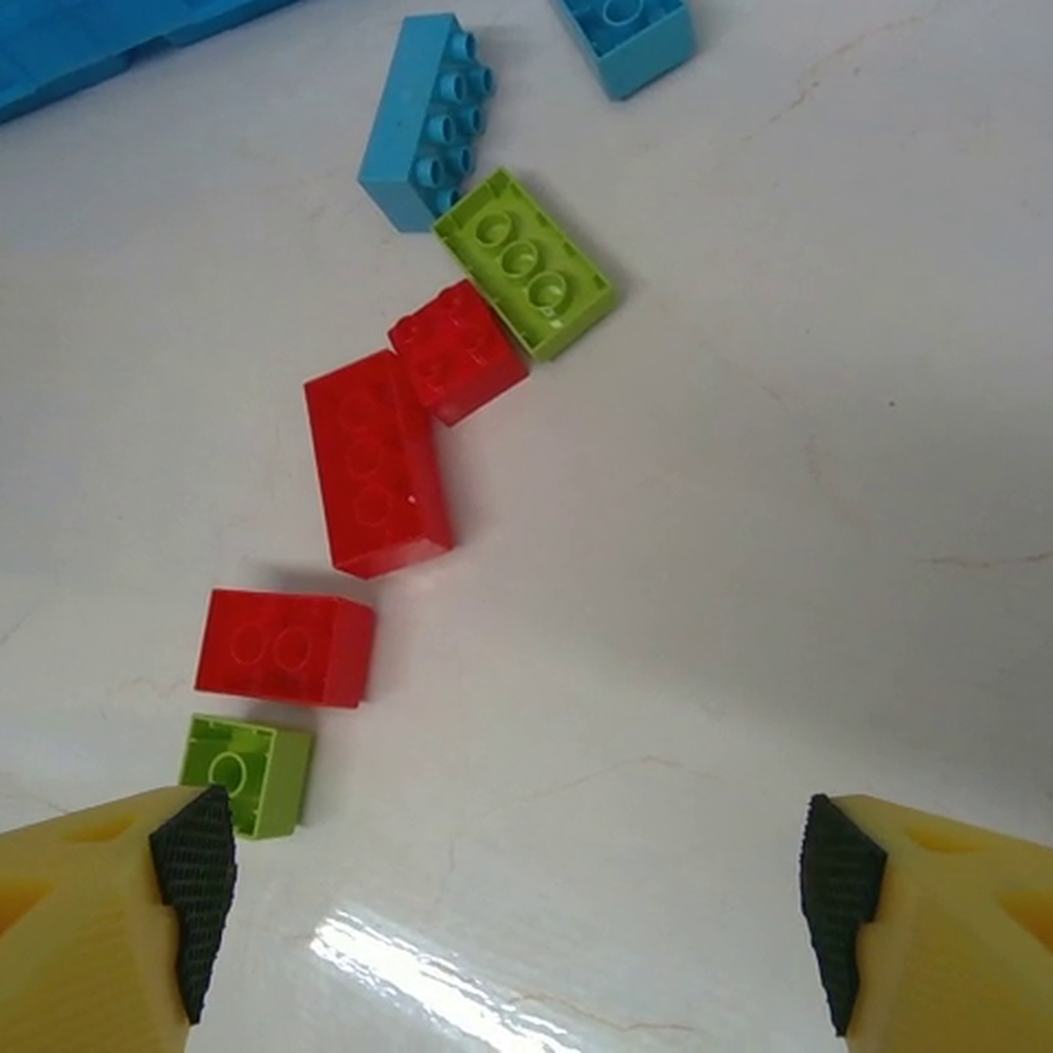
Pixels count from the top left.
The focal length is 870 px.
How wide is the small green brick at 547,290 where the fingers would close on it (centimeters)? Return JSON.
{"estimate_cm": 3}
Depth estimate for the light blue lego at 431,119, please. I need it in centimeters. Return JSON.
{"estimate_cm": 28}
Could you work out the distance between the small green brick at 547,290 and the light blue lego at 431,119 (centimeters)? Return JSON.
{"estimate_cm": 7}
